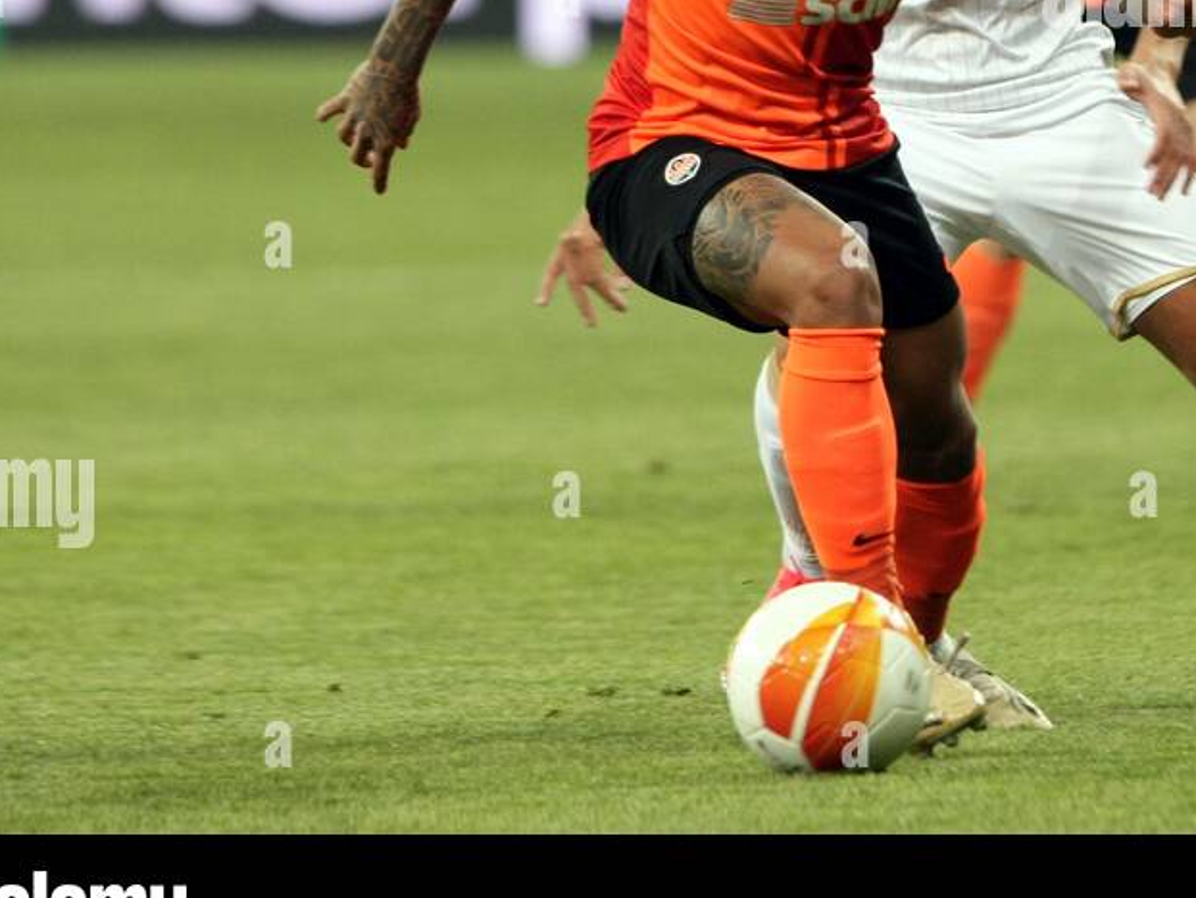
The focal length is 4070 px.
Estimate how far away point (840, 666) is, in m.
5.191
